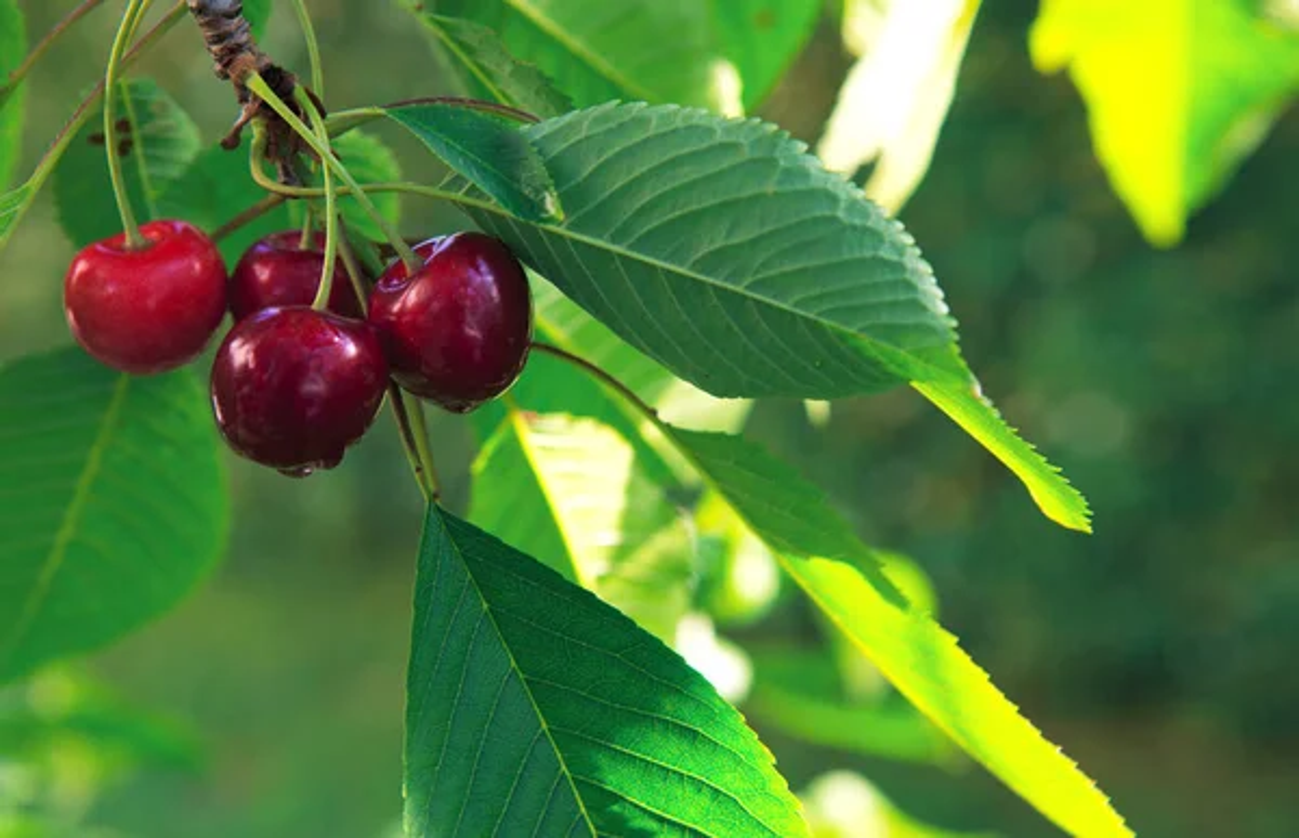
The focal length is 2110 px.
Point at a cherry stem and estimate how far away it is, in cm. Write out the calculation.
Pixel: (327, 211)
Edge pixels: (308, 96), (327, 306)
Apparent span = √((327 - 308)² + (306 - 96)²) = 211 px
Actual span ≈ 2.9 cm
Distance = focal length × actual span / apparent span = 2110 × 2.9 / 211 = 29.0 cm
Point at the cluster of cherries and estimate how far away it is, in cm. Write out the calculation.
Pixel: (297, 343)
Edge pixels: (68, 317), (527, 347)
Apparent span = √((527 - 68)² + (347 - 317)²) = 460 px
Actual span ≈ 6.4 cm
Distance = focal length × actual span / apparent span = 2110 × 6.4 / 460 = 29.4 cm
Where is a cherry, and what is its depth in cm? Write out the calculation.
Pixel: (455, 321)
Edge pixels: (447, 408), (466, 232)
Apparent span = √((466 - 447)² + (408 - 232)²) = 177 px
Actual span ≈ 2.4 cm
Distance = focal length × actual span / apparent span = 2110 × 2.4 / 177 = 28.6 cm
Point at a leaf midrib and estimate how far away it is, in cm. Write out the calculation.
Pixel: (730, 289)
Edge pixels: (457, 193), (964, 380)
Apparent span = √((964 - 457)² + (380 - 193)²) = 540 px
Actual span ≈ 6.7 cm
Distance = focal length × actual span / apparent span = 2110 × 6.7 / 540 = 26.2 cm
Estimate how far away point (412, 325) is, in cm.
29.2
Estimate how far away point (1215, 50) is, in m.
0.377
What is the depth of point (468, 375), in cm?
29.2
